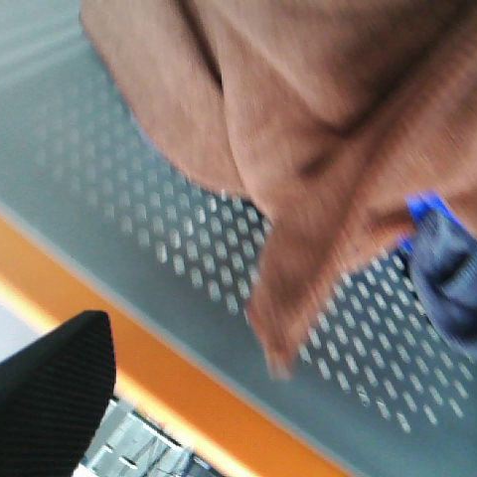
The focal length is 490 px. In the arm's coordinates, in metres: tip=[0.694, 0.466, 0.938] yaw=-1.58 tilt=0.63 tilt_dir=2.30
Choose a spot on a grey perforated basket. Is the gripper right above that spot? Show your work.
Grey perforated basket: pixel (140, 199)
Spot straight below the gripper: (414, 169)
Gap right in the picture ≈ -0.129 m
Gap up in the picture ≈ -0.063 m
Picture right, in the arm's axes = (cos(yaw), sin(yaw)) = (cos(-1.58), sin(-1.58)) = (-0.009, -1.000)
Picture up, in the arm's axes = (-sin(yaw), cos(yaw)) = (1.000, -0.009)
Move = gap right × picture right + gap up × picture up = -0.129 × (-0.009, -1.000) + (-0.063) × (1.000, -0.009) = (-0.062, 0.130) m
New position = tip + move = (0.694, 0.466) + (-0.062, 0.130) = (0.632, 0.596) m
Length of the move = √((-0.062)² + 0.130²) = 0.144 m
Lined up (within 0.02 m)? 0.144 ≥ 0.02, so no
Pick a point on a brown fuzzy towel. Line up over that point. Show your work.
Brown fuzzy towel: pixel (368, 110)
Spot straight below the gripper: (414, 169)
Gap right in the picture ≈ -0.021 m
Gap up in the picture ≈ 0.016 m
Picture right, in the arm's axes = (cos(yaw), sin(yaw)) = (cos(-1.58), sin(-1.58)) = (-0.009, -1.000)
Picture up, in the arm's axes = (-sin(yaw), cos(yaw)) = (1.000, -0.009)
Move = gap right × picture right + gap up × picture up = -0.021 × (-0.009, -1.000) + 0.016 × (1.000, -0.009) = (0.016, 0.021) m
New position = tip + move = (0.694, 0.466) + (0.016, 0.021) = (0.710, 0.487) m
Length of the move = √(0.016² + 0.021²) = 0.026 m
Lined up already (within 0.02 m)? 0.026 ≥ 0.02, so no
